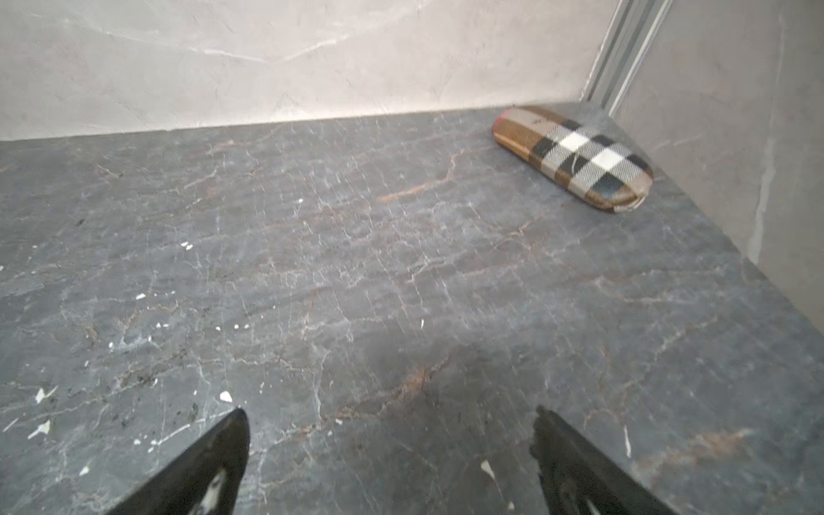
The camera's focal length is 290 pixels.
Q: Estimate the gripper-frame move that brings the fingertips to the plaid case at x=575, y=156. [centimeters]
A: right: 16.0, then up: 4.8, then forward: 21.2
